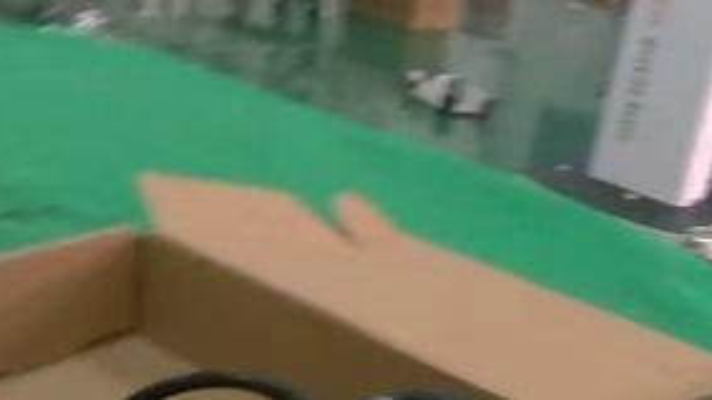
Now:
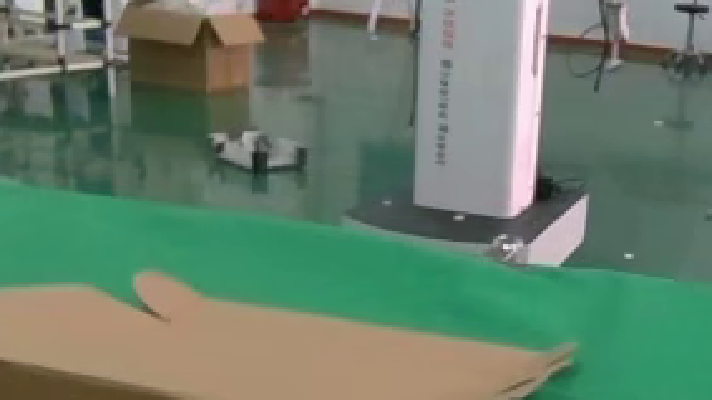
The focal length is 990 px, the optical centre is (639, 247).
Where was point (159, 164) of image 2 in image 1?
[356, 90]
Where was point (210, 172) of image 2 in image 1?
[400, 106]
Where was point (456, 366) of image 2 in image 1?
[644, 358]
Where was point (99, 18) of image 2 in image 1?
out of view
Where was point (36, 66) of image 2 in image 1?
out of view
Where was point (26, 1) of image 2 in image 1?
out of view
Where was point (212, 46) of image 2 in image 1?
out of view
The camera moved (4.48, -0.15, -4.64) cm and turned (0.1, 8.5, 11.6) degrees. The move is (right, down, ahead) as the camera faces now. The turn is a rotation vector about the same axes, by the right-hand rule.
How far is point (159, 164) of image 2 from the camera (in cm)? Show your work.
Same point in image 1: (356, 90)
Lens distortion: small
Corrected for the turn = (356, 90) rotated by (-0.1, -8.5, -11.6) degrees = (162, 162)
Shift in x = 162 − 159 = 3 px, too small to triangulate
Estimated depth ≈ 384.6 cm
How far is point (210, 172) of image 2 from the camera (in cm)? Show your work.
Same point in image 1: (400, 106)
Lens distortion: small
Corrected for the turn = (400, 106) rotated by (-0.1, -8.5, -11.6) degrees = (214, 169)
Shift in x = 214 − 210 = 4 px, too small to triangulate
Estimated depth ≈ 380.1 cm
